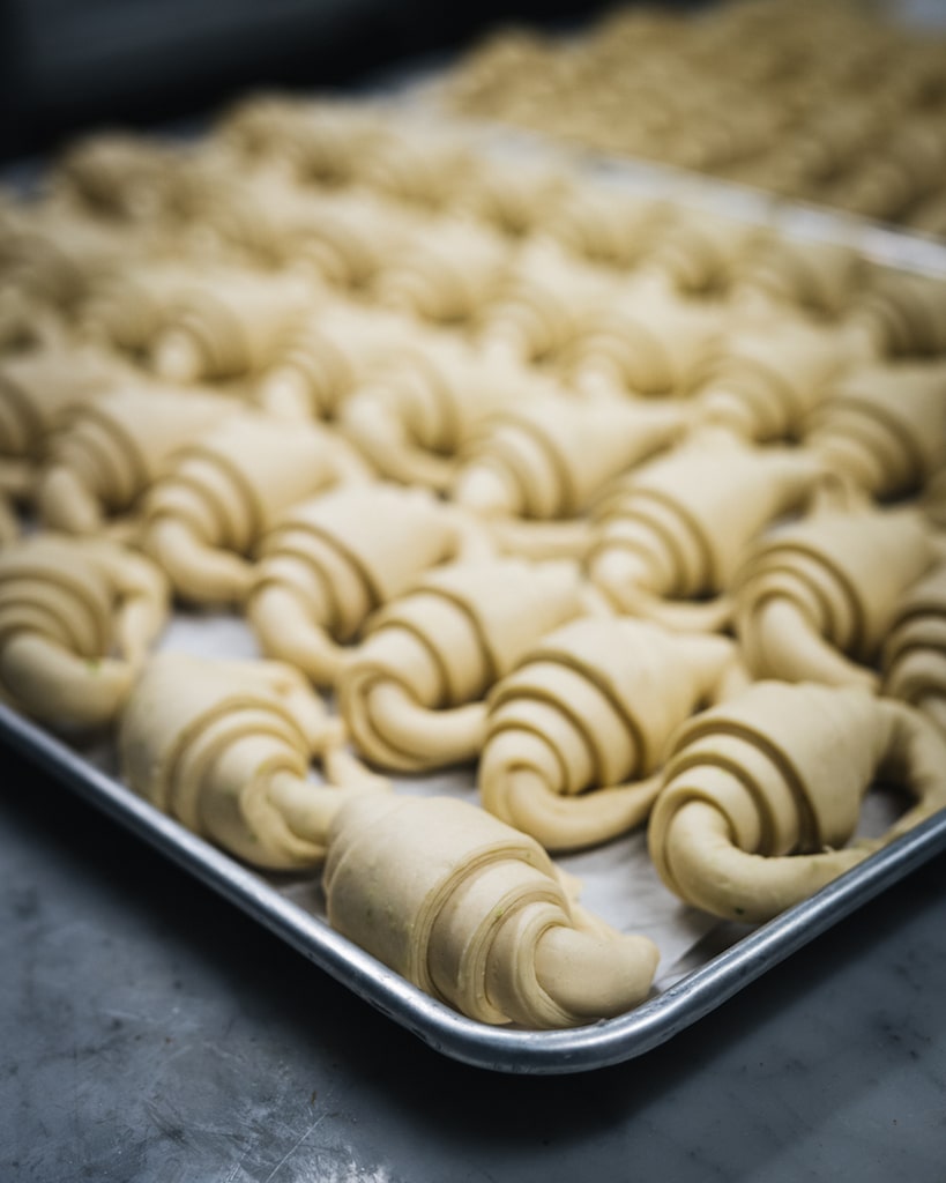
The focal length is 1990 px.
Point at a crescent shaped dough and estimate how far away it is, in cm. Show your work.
Location: (477, 915)
Endpoints: (330, 836), (635, 1004)
Apparent size = sqrt((635 - 330)^2 + (1004 - 836)^2) = 348 px
Real size: about 9.5 cm
Depth = focal length * real size / apparent size = 1990 * 9.5 / 348 = 54.3 cm
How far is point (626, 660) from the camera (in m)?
0.629
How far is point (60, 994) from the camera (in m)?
0.578
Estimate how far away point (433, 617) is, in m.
0.668
